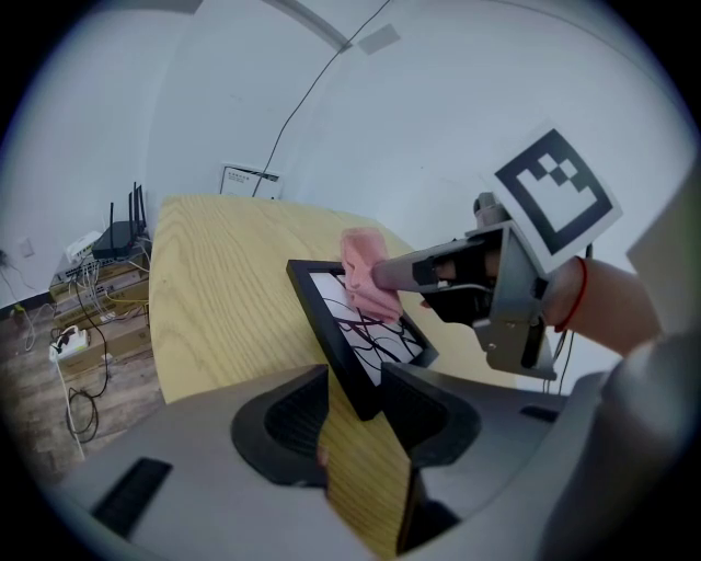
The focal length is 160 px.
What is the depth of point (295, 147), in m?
0.690
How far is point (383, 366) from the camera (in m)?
0.096
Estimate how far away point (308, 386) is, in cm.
7.2
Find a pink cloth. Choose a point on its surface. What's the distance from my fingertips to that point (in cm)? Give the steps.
Where the fingertips would meet: pixel (363, 356), depth ~ 11.0 cm
Pink cloth: pixel (367, 278), depth ~ 16.8 cm
Ahead = object depth - fingertip depth = 16.8 - 11.0 = 5.8 cm
Right of the fingertips ~ 0.7 cm
Down from the fingertips ~ -5.5 cm
Total distance = sqrt(ahead**2 + right**2 + down**2) = sqrt(5.8**2 + 0.7**2 + (-5.5)**2) = 8.0 cm
